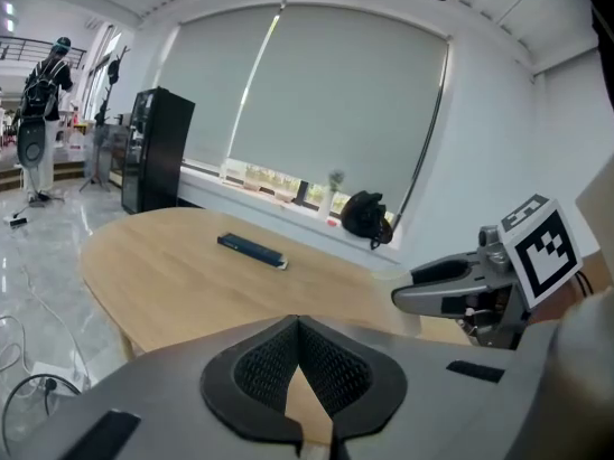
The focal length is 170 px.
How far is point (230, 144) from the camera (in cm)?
153.1
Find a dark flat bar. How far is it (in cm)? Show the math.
Location: (251, 250)
Edges: (219, 236), (287, 263)
Size in pixels = √((287 − 219)² + (263 − 236)²) = 73 px
Actual size ≈ 18.2 cm
Distance from the camera = focal length × actual size / size in pixels = 170 × 18.2 / 73 = 42.4 cm
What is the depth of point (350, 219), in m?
1.219
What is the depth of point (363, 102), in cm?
114.8
